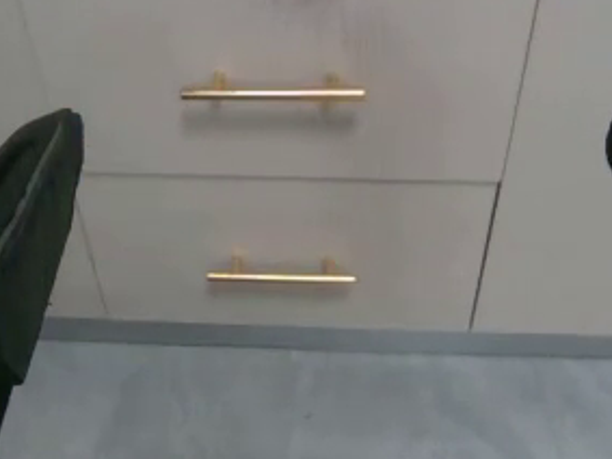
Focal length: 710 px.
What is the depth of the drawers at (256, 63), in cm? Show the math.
Physical size ≈ 39.9 cm
Edges: (45, 61), (518, 67)
Size in pixels = sqrt((518 - 45)^2 + (67 - 61)^2) = 473 px
Depth = focal length * physical size / size in pixels = 710 * 39.9 / 473 = 59.9 cm
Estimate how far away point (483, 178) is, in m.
0.664
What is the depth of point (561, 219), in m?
0.693
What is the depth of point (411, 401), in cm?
79.8
